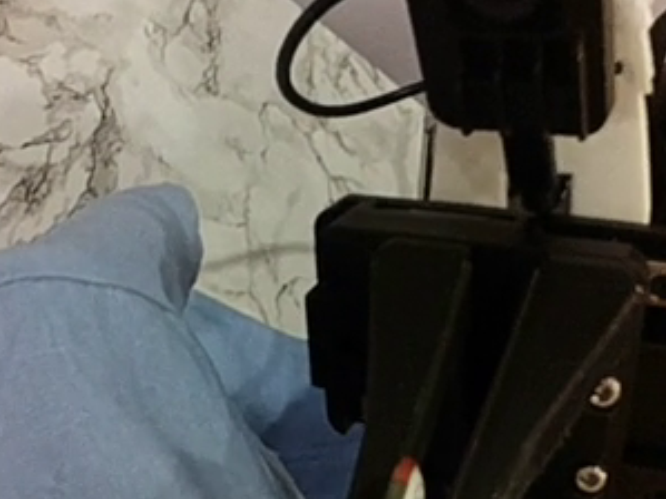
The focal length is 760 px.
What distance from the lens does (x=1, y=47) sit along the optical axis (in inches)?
13.07

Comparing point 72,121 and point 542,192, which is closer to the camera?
point 542,192

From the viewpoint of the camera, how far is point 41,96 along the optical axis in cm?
33.4

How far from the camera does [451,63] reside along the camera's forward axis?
13.2cm

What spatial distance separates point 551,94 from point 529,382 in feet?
0.165

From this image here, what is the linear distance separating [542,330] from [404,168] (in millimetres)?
401

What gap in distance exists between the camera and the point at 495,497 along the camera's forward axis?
0.349ft

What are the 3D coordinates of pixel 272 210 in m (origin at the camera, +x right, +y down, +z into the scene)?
(-0.032, -0.021, 0.402)

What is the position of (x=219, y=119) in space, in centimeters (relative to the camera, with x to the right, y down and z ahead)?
(-6.3, -7.2, 41.5)

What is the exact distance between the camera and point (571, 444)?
0.470 ft

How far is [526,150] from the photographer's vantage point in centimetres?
15.0

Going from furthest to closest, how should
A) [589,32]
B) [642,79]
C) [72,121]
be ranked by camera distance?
1. [72,121]
2. [642,79]
3. [589,32]

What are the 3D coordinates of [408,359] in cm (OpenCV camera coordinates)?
(1.3, 1.9, 12.9)

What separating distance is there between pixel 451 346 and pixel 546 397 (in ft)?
0.071

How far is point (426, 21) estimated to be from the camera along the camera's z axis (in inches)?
5.07

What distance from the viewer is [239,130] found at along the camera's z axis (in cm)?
42.1

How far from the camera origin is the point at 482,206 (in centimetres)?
17.1

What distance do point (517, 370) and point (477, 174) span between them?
0.062 m

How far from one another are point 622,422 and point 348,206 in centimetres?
8.1

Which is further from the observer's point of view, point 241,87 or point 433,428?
point 241,87

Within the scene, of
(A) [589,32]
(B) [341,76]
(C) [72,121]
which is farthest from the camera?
(B) [341,76]

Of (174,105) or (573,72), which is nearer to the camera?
(573,72)

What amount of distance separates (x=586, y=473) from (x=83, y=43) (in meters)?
0.330
